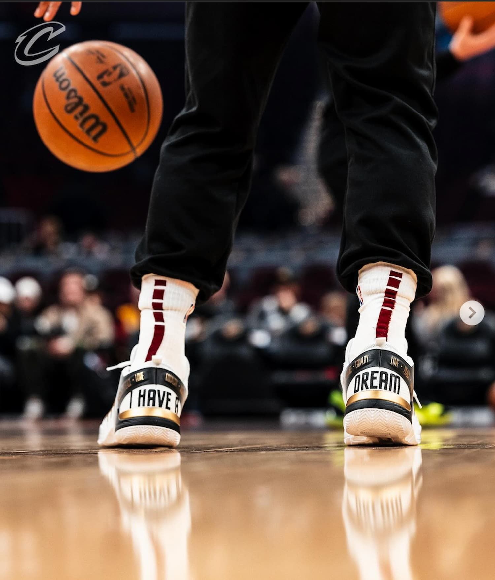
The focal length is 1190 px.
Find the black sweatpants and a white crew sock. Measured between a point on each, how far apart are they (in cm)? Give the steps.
Black sweatpants: at (363, 113), depth ≈ 157.5 cm
White crew sock: at (164, 323), depth ≈ 158.2 cm
Difference across the image ≈ 38.3 cm
Depth difference = 158.2 - 157.5 = 0.7 cm
Straight-line distance = sqrt(difference across the image^2 + depth difference^2) = sqrt(38.3^2 + 0.7^2) = 38.3 cm
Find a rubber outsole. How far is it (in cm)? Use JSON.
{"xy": [379, 428], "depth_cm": 143.7}
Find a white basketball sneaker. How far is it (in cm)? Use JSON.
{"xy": [380, 398], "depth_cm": 144.2}
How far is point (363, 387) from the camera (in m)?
1.46
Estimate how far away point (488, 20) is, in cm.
231.1
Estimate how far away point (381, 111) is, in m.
1.55
